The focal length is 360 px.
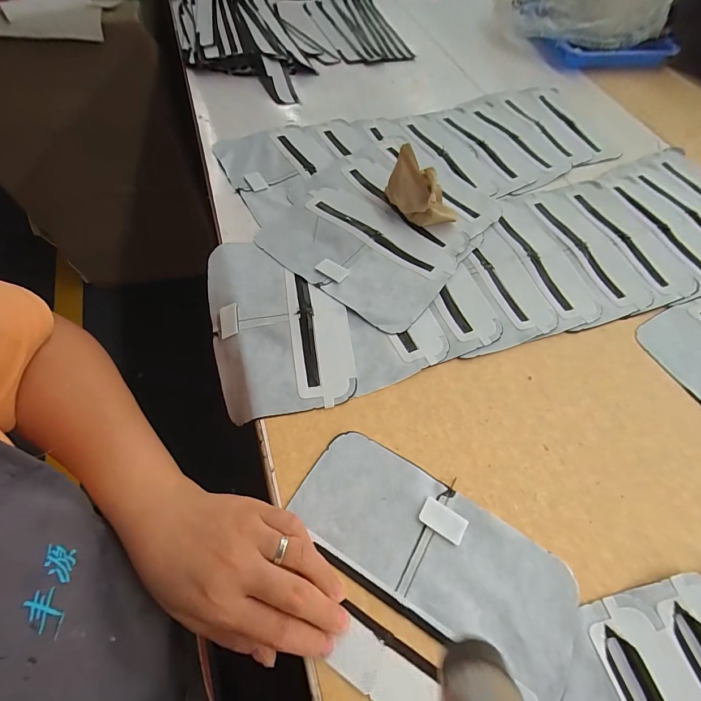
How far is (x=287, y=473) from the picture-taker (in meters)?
0.268

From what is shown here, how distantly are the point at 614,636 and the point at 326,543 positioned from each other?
0.194 metres

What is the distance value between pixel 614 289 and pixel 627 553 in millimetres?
258

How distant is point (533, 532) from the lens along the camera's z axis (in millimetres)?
262

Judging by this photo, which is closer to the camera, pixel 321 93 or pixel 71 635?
pixel 71 635

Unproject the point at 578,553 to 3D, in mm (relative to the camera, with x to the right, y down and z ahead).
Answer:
(163, 145, 255)

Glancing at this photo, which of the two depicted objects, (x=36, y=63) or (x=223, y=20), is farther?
(x=36, y=63)

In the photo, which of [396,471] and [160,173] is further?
[160,173]

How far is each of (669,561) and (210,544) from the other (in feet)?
1.035

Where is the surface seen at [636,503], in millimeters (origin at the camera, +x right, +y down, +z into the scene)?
(221, 118, 275)

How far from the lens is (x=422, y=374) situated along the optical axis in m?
0.318

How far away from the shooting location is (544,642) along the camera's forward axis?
222 mm

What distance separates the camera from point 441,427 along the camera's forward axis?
0.973ft

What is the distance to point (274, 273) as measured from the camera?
0.357 m

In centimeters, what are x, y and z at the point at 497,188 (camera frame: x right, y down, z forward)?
(18.4, -20.4, 44.7)

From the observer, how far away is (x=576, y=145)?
0.497m

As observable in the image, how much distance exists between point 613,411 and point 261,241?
0.372 metres

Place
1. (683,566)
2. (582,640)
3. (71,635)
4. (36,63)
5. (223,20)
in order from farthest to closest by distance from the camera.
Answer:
(36,63) > (223,20) > (683,566) > (582,640) > (71,635)

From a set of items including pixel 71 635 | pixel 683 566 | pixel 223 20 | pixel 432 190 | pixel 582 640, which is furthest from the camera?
pixel 223 20

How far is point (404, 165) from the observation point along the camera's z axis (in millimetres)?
375

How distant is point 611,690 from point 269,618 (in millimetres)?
212

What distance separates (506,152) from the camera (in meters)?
0.481

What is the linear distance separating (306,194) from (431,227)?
0.493ft
